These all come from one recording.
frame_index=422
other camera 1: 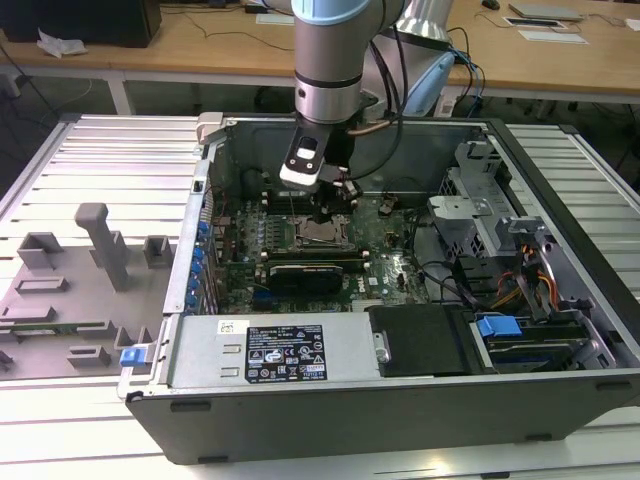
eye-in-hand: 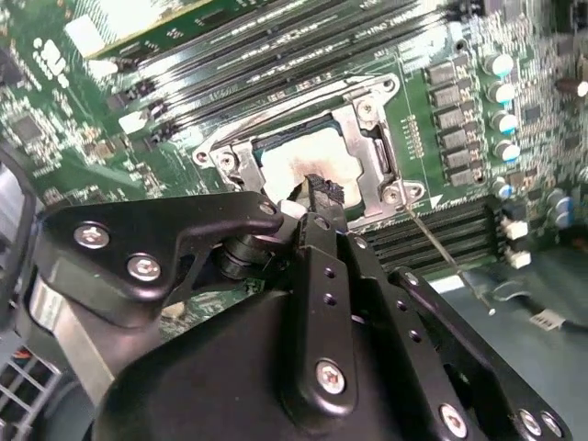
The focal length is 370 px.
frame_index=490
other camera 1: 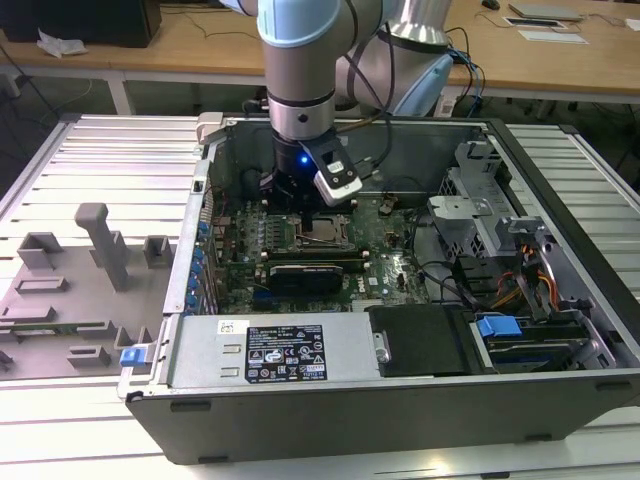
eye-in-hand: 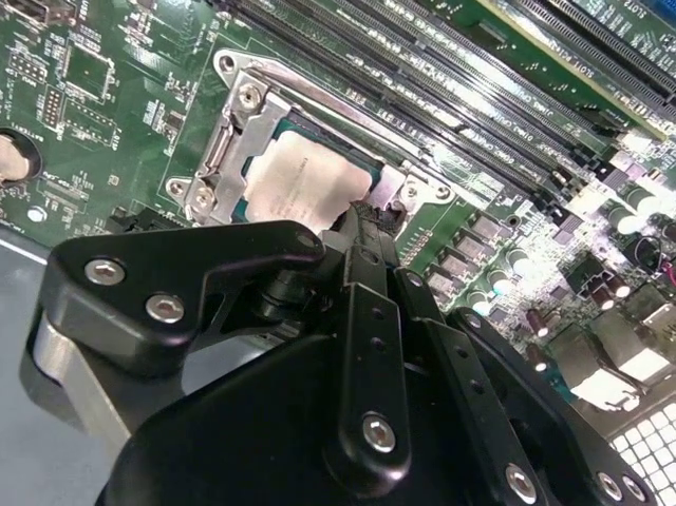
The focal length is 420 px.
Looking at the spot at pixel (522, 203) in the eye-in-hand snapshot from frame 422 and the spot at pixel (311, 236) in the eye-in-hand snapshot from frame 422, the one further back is the spot at pixel (522, 203) in the eye-in-hand snapshot from frame 422.
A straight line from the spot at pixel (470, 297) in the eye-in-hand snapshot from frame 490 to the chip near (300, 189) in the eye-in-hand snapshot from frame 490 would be 90 millimeters long.
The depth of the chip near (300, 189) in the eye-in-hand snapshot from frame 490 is 162 millimeters.
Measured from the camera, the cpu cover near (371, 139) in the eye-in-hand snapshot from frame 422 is 166 millimeters away.
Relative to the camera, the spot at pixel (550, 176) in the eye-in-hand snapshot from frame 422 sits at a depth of 181 millimeters.
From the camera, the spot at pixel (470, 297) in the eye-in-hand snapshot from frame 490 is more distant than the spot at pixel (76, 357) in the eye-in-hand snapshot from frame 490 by 122 millimeters.
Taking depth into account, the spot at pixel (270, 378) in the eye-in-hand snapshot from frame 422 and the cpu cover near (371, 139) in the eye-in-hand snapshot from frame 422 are 127 millimeters apart.
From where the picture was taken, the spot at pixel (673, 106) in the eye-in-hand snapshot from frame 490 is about 134 millimeters away.
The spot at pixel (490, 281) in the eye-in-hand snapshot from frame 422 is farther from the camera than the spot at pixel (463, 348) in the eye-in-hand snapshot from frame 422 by 108 millimeters.
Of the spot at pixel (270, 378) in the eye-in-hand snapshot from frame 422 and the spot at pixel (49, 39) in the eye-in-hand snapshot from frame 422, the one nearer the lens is the spot at pixel (270, 378) in the eye-in-hand snapshot from frame 422.
